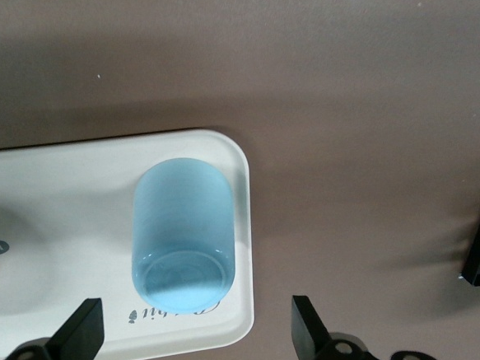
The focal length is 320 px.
Seen from the wrist camera, the smooth blue cup at pixel (182,234) is offset from the fingertips by 0.9 centimetres to the left.
